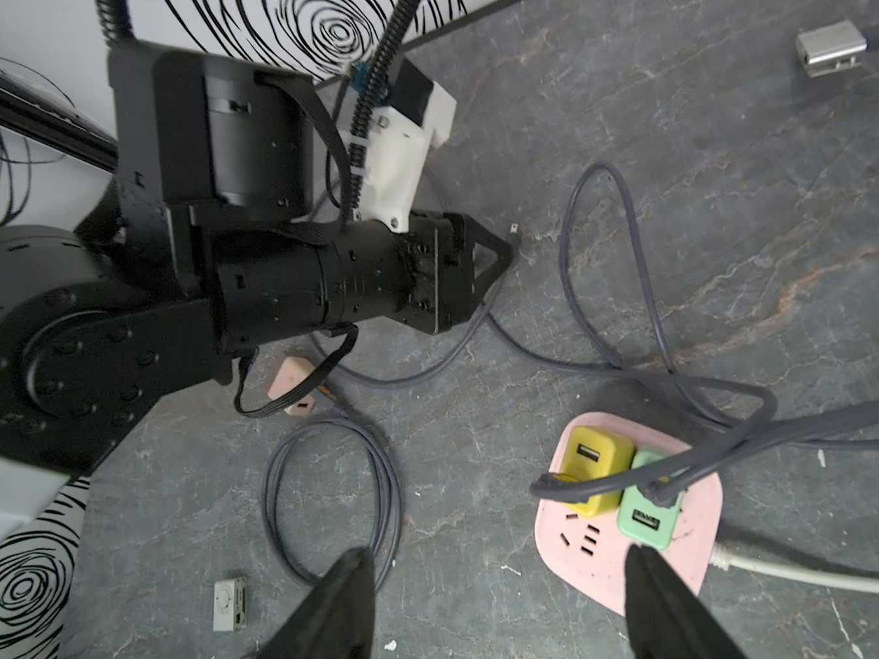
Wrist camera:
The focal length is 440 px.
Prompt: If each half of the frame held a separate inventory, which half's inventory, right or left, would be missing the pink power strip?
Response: left

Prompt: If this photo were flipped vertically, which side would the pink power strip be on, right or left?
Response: right

